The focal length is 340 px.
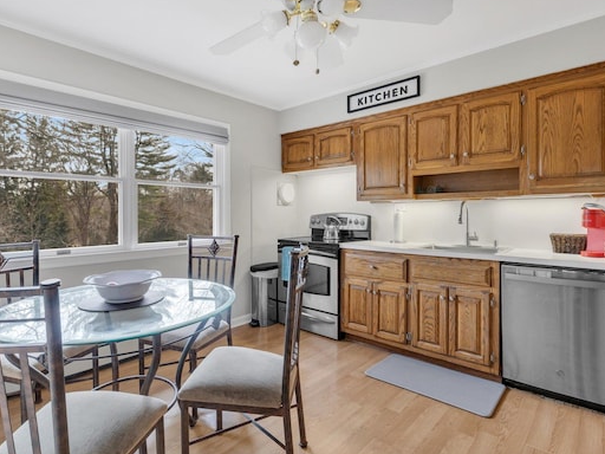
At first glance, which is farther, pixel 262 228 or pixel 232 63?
pixel 262 228

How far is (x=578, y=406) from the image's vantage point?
2.31 meters

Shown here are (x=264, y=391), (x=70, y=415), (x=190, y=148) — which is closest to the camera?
(x=70, y=415)

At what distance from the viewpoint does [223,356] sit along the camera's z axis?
5.68 ft

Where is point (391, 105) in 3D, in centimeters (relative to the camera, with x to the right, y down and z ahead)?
(84, -115, 331)

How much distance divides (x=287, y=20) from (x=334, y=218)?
7.94 feet

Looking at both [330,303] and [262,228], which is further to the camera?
[262,228]

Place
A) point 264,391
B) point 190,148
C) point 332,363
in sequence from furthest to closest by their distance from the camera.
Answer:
point 190,148 → point 332,363 → point 264,391

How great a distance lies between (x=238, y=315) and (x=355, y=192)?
1.92 metres

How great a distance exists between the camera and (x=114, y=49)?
103 inches

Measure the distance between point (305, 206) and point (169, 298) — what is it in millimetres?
2845

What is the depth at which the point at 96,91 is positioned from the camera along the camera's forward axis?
104 inches

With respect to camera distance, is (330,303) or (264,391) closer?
(264,391)

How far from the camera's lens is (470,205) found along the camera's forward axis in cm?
320

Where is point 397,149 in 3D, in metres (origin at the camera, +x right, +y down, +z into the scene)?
(0.88, -0.73, 3.28)

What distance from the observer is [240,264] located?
149 inches

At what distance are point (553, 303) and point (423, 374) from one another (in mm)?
1022

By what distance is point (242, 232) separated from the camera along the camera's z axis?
3822 millimetres

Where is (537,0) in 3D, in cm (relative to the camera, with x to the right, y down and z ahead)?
(144, -140, 221)

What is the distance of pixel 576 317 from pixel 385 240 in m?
1.73

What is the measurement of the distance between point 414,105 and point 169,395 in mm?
3098

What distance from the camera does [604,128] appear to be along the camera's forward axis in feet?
7.69

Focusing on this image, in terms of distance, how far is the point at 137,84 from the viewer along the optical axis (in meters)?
2.89
